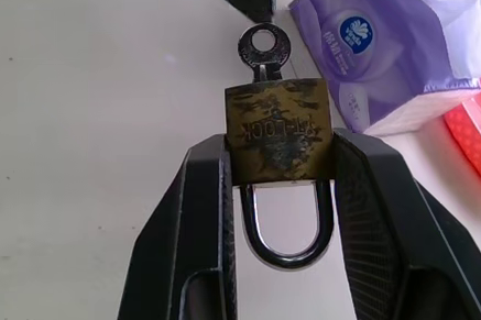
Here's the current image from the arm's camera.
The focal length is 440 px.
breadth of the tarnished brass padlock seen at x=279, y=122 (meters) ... 0.022
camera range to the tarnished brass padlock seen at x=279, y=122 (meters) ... 0.097
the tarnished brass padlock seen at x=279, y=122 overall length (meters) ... 0.064
